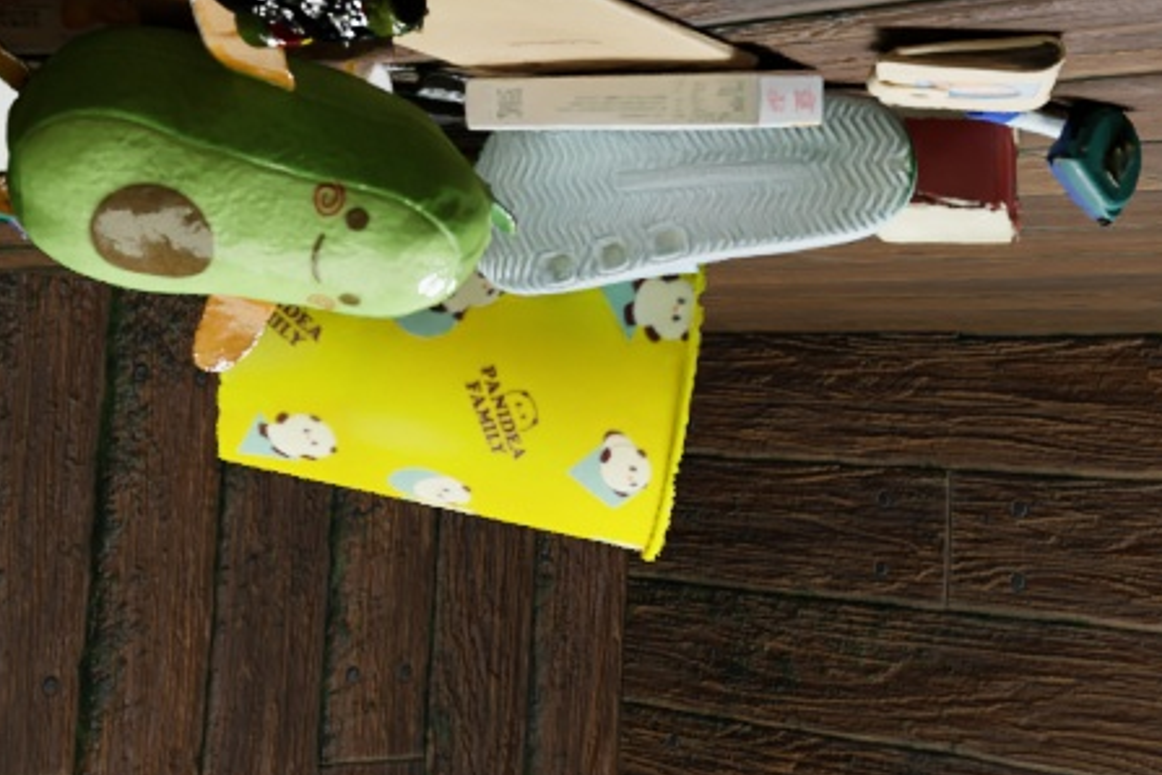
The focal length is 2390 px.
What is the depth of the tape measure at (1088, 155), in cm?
123.9
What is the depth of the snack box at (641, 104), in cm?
117.1
